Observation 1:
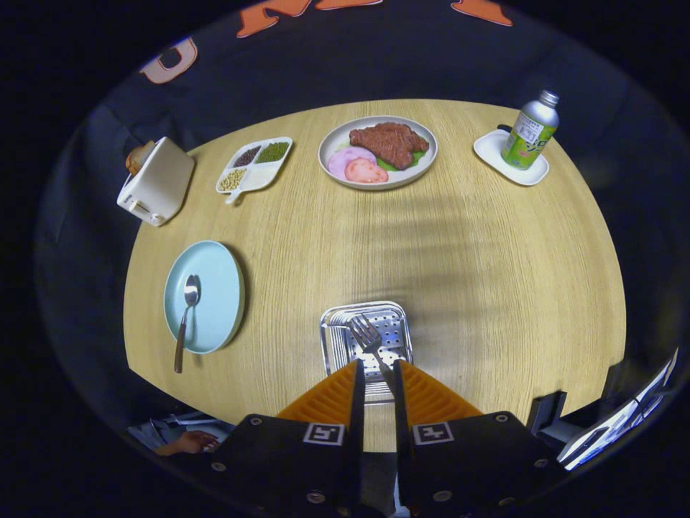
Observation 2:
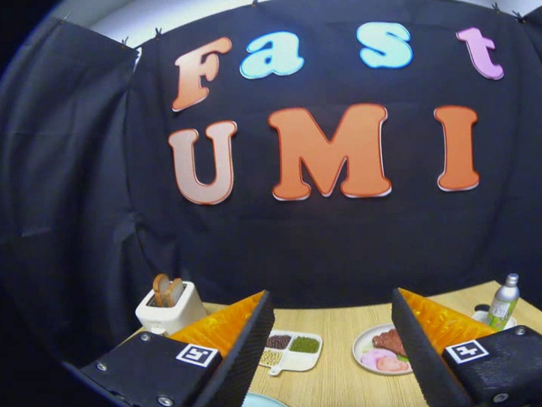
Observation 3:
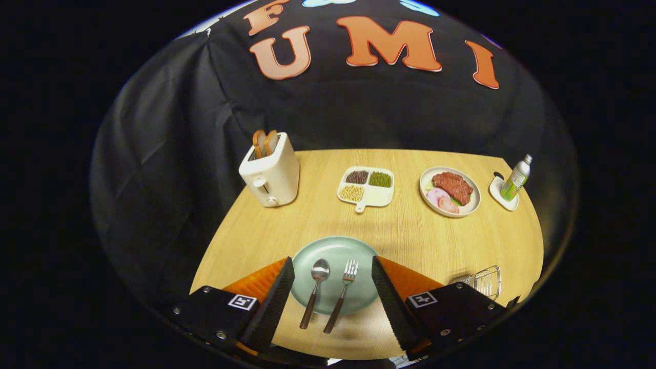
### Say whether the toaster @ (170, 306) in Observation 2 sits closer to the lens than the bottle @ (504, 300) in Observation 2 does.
No.

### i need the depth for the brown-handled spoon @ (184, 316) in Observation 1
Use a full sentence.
The image puts the brown-handled spoon @ (184, 316) in Observation 1 at a depth of 13.7 inches.

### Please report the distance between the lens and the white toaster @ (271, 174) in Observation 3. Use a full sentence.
The white toaster @ (271, 174) in Observation 3 sits 16.0 inches from the camera.

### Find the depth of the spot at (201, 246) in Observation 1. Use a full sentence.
The spot at (201, 246) in Observation 1 is at a depth of 14.5 inches.

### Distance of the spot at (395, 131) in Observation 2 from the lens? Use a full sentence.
From where the picture was taken, the spot at (395, 131) in Observation 2 is about 22.2 inches away.

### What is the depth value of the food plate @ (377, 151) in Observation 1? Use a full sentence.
Measured from the camera, the food plate @ (377, 151) in Observation 1 is 13.9 inches away.

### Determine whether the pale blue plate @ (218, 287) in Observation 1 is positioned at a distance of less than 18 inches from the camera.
Yes.

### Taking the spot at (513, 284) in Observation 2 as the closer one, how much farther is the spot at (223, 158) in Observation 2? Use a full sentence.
Along the depth axis, the spot at (223, 158) in Observation 2 lies beyond the spot at (513, 284) in Observation 2 by 17.7 inches.

